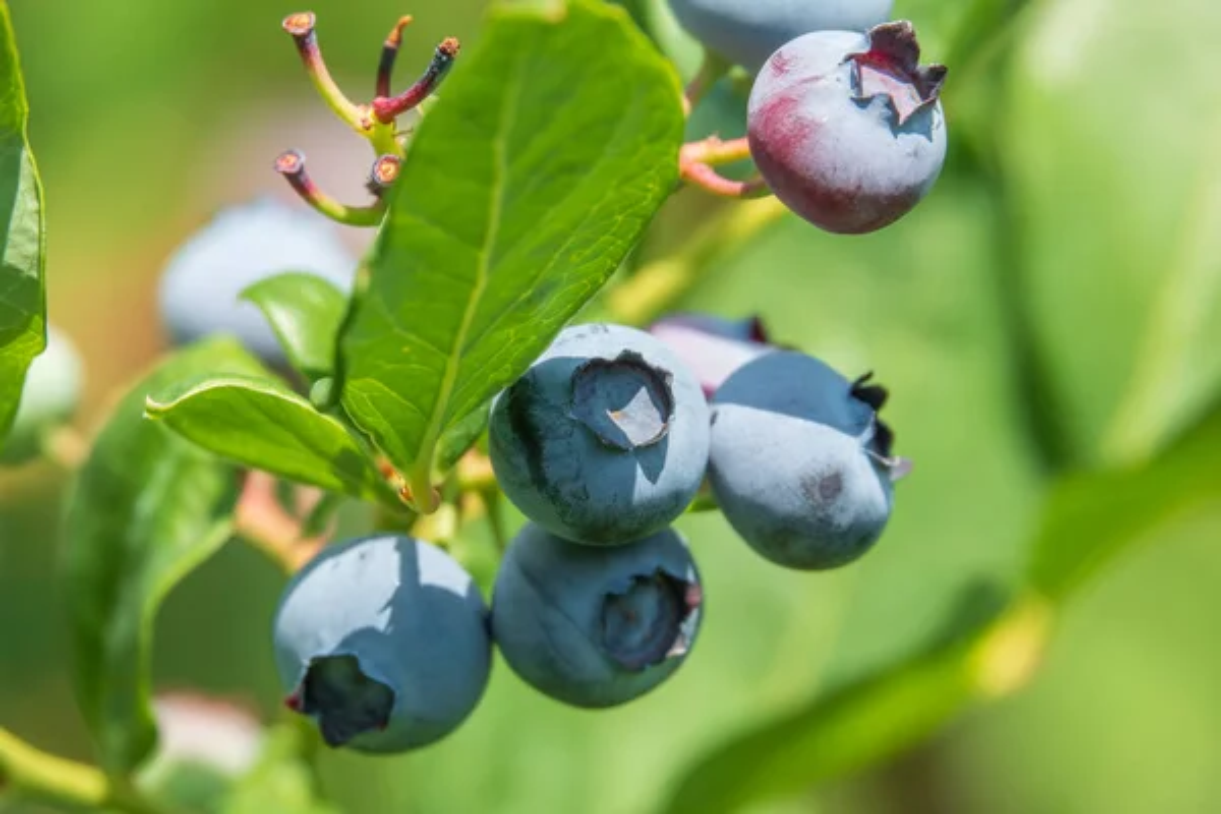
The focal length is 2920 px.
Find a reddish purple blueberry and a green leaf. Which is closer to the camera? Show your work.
Reddish purple blueberry: at (849, 127), depth ≈ 19.1 cm
Green leaf: at (139, 552), depth ≈ 24.2 cm
Compare the depths: 19.1 < 24.2
Closer: reddish purple blueberry
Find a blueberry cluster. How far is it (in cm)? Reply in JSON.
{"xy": [593, 530], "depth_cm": 19.0}
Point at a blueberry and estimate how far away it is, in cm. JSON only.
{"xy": [601, 436], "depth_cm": 18.8}
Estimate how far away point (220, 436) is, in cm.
20.1
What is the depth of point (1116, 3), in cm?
31.8
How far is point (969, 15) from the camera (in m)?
0.220
